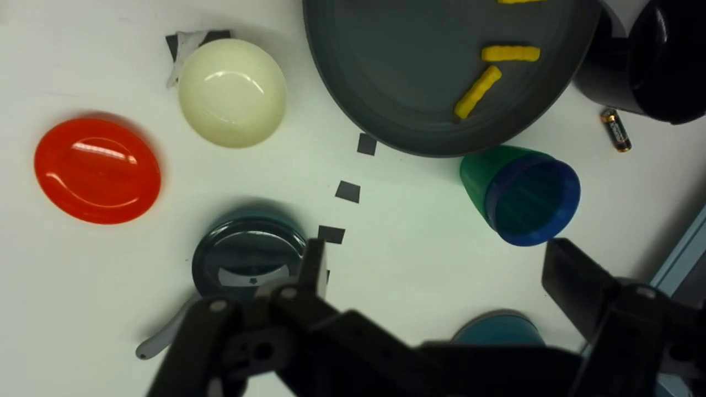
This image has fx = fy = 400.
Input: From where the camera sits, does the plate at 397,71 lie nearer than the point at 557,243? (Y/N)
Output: N
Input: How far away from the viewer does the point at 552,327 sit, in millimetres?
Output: It's about 522 mm away.
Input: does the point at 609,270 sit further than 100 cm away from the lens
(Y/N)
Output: N
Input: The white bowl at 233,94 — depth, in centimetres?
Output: It's roughly 34 cm from the lens.
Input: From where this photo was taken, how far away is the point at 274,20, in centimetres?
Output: Roughly 33 cm from the viewpoint.
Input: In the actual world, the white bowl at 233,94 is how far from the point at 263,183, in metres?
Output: roughly 0.09 m
